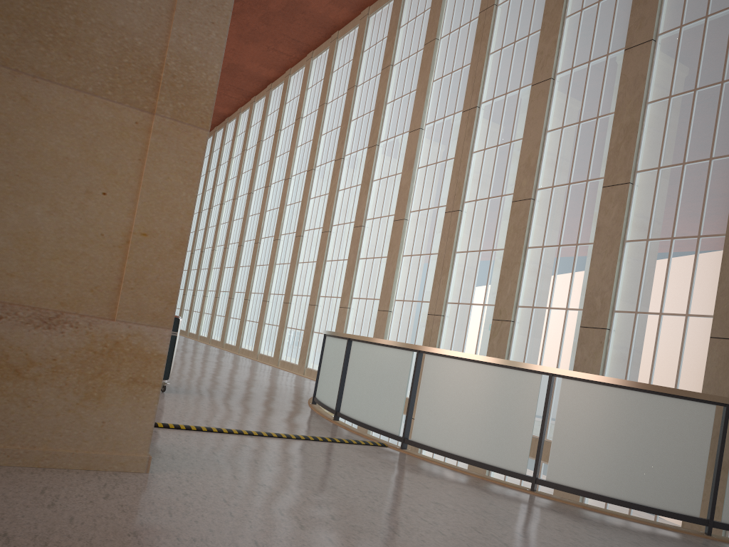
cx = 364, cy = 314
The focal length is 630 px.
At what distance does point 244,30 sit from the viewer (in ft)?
114

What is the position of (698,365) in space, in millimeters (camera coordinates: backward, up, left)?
(-12776, -1032, -6779)

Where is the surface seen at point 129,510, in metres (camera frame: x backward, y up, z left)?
(-5.10, -1.58, 1.90)

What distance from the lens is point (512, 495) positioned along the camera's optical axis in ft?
27.5

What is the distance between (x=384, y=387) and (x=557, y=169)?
9464mm

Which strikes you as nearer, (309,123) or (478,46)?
(478,46)

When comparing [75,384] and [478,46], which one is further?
[478,46]

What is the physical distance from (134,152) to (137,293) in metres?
1.38

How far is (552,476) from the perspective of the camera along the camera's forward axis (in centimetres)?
870

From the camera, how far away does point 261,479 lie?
685 centimetres

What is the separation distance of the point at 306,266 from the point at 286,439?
22.3 m

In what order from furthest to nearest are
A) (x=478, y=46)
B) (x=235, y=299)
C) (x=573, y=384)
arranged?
(x=235, y=299) → (x=478, y=46) → (x=573, y=384)

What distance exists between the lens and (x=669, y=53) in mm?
14714

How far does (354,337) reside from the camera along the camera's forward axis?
1229cm

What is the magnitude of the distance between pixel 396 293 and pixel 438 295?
2834mm

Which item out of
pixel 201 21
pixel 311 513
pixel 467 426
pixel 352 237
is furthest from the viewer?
pixel 352 237

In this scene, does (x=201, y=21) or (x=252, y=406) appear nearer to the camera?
(x=201, y=21)

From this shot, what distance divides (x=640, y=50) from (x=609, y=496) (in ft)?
38.6

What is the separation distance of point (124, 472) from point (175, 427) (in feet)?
8.87

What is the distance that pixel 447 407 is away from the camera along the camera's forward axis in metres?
9.90

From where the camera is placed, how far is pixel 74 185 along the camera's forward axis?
5919mm

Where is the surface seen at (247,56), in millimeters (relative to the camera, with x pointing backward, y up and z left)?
(-37932, 15540, 7051)

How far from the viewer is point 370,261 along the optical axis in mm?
25627
